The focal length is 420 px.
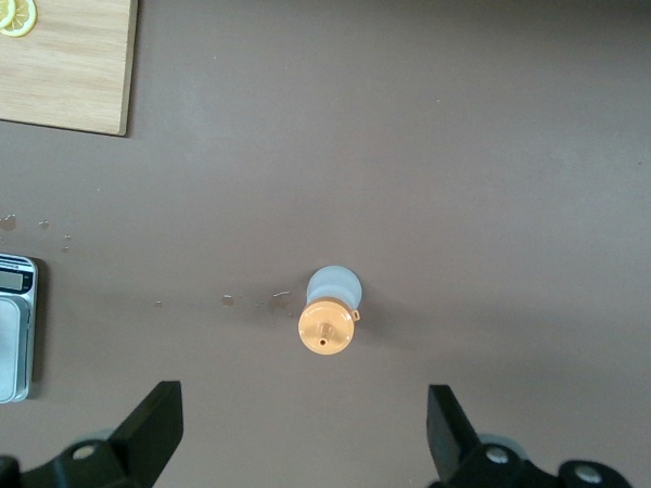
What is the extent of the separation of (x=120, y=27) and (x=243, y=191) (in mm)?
251

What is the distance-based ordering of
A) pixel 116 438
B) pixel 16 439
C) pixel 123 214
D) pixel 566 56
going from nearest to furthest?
1. pixel 116 438
2. pixel 566 56
3. pixel 123 214
4. pixel 16 439

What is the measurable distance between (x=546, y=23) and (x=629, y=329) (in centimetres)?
40.0

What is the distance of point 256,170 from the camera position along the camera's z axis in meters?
0.545

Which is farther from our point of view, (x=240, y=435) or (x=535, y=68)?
(x=240, y=435)

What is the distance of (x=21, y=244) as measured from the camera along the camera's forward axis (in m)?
0.583

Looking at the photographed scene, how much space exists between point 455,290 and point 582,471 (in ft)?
1.508

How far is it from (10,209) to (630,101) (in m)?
0.818

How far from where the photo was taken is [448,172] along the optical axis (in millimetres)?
525

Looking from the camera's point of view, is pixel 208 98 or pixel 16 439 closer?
pixel 208 98

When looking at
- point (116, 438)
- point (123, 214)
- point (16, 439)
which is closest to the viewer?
point (116, 438)

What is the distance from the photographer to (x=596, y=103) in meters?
0.501

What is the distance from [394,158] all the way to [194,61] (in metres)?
0.283

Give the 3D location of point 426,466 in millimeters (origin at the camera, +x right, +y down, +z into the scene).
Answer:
(140, 307, 574)

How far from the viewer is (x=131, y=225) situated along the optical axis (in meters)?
0.567

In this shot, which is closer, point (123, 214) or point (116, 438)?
point (116, 438)

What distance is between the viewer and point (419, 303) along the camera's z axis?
54.8cm

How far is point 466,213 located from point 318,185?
19.1 centimetres

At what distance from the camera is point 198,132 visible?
0.545 meters

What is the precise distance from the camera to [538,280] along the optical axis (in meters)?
0.532

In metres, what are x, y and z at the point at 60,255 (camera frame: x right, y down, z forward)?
(-0.363, 0.016, 0.580)

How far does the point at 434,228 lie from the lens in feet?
1.755

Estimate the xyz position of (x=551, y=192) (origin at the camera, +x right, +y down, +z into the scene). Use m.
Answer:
(0.285, -0.065, 0.518)
